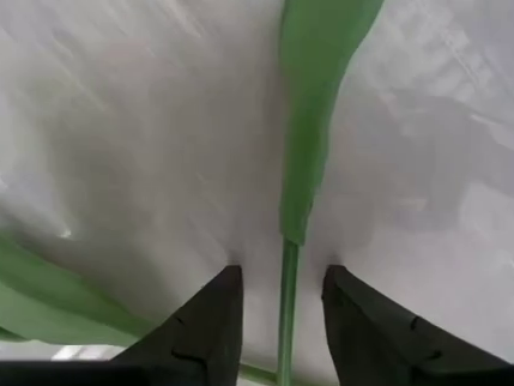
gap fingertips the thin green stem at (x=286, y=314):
0.8 cm
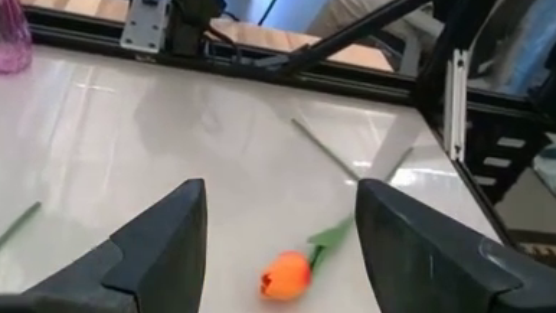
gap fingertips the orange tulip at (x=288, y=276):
27.6 cm
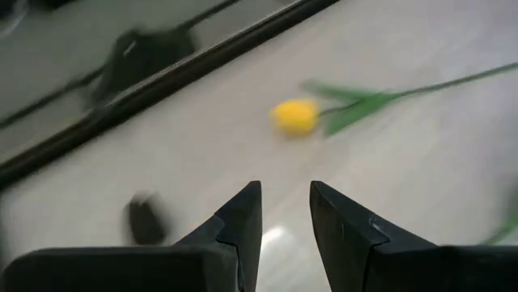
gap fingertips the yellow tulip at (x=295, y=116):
16.9 cm
